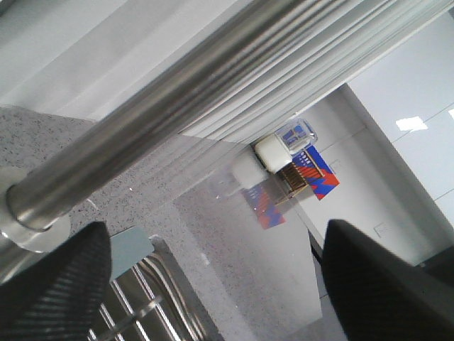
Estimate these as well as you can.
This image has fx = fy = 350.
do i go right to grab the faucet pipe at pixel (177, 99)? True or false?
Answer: False
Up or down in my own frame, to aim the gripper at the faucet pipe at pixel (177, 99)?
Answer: up
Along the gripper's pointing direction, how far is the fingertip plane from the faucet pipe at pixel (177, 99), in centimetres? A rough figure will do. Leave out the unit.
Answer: 3
